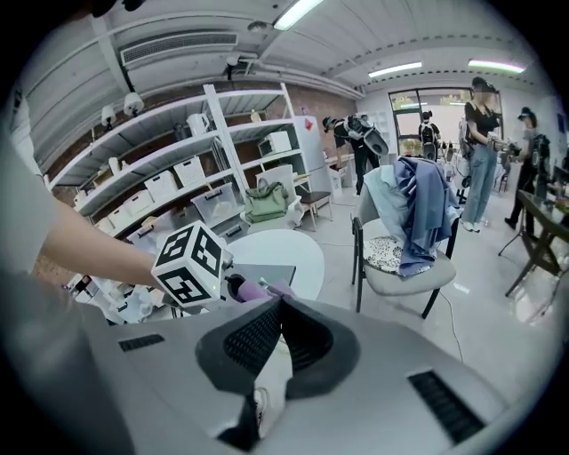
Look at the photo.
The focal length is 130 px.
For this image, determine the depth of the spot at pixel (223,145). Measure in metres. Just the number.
1.160
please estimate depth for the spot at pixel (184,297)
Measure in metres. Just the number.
0.132
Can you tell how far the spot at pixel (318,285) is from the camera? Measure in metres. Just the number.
0.293
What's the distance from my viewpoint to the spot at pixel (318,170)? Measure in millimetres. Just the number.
2076
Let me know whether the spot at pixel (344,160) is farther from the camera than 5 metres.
no
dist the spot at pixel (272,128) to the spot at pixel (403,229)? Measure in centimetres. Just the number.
194.8
